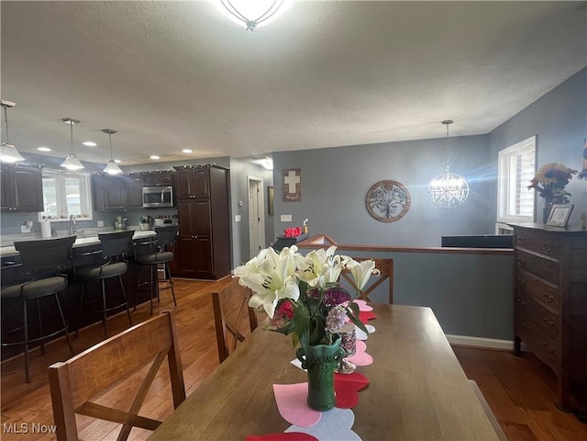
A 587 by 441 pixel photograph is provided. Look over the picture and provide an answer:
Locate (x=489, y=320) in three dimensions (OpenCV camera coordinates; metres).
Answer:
(1.83, 0.93, 2.58)

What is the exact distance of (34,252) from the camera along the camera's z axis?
2.27 metres

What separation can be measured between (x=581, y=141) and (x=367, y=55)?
6.17 ft

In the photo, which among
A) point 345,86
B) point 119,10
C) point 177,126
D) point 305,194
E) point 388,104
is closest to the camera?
point 119,10

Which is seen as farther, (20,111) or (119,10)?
(20,111)

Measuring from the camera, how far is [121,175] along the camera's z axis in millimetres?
5551

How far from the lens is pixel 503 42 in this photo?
5.89 ft

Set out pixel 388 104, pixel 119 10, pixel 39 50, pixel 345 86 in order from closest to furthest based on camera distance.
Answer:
1. pixel 119 10
2. pixel 39 50
3. pixel 345 86
4. pixel 388 104

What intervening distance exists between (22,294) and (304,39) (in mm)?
2872

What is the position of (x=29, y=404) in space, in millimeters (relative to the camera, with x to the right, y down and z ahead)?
(-1844, 1286, 1930)

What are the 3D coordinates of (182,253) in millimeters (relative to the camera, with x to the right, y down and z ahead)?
(-2122, 620, 5254)

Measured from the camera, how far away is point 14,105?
265 centimetres

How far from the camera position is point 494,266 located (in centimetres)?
254

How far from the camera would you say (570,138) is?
7.64 ft

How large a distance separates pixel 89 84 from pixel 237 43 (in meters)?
1.39

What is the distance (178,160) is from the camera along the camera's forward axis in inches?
231

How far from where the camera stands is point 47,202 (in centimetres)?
500

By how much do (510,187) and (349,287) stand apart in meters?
2.68

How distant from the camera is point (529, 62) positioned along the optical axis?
206 centimetres

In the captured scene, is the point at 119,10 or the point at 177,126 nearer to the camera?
the point at 119,10

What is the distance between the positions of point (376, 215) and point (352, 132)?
1525 millimetres

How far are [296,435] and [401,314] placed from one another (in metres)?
0.98

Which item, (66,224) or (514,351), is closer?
(514,351)
